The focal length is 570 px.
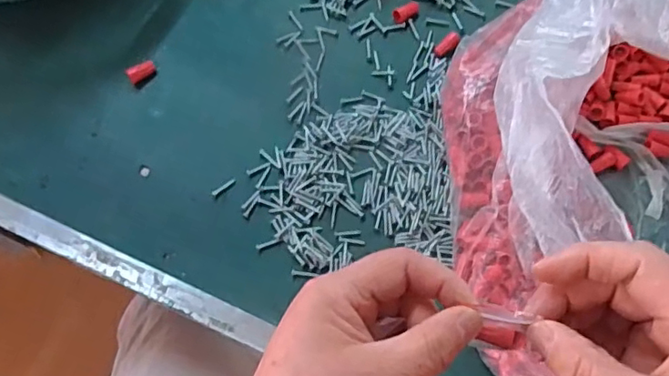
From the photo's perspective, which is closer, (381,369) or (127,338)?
(381,369)

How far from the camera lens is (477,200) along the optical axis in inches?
16.52

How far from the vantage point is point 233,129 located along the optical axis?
0.47m

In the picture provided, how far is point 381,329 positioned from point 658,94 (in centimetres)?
35.1

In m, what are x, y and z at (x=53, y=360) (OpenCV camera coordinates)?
(-0.549, 0.337, 1.140)

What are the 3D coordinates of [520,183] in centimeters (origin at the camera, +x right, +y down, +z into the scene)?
(11.3, -0.3, 34.6)

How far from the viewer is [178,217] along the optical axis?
1.456 ft

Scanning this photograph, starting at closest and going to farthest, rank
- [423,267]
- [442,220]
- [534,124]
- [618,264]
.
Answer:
[618,264], [423,267], [534,124], [442,220]

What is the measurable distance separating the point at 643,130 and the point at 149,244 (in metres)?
0.40

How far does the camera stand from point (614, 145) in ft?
1.47

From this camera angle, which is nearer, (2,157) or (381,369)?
(381,369)

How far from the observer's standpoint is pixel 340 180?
0.45m

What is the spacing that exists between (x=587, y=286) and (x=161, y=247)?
0.31 metres

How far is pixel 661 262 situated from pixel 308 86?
316mm

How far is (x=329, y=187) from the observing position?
446 mm

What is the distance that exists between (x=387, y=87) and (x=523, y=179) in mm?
170

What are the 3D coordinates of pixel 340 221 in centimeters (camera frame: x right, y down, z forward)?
(0.5, 2.6, 43.9)

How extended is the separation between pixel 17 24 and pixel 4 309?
0.81 metres

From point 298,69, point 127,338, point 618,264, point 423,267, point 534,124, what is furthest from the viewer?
point 127,338

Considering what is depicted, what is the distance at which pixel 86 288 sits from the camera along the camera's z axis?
1.18 meters

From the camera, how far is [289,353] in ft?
0.79

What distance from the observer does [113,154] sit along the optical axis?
462 mm

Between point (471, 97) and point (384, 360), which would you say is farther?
point (471, 97)
